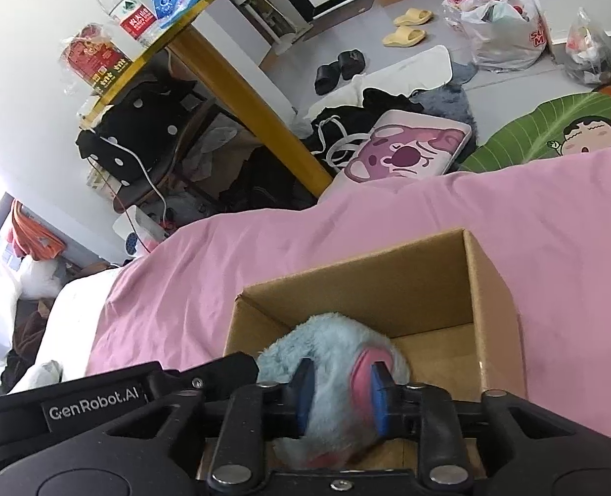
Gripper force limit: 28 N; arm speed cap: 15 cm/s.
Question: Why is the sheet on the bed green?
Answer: The sheet isn't green; it's pink.

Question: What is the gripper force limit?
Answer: The gripper force limit is 28 N.

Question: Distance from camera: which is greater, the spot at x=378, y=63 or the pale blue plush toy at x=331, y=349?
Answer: The spot at x=378, y=63

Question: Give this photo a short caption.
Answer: Gripper above a plush toy in a box

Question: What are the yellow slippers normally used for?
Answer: Wearing on the feet indoors

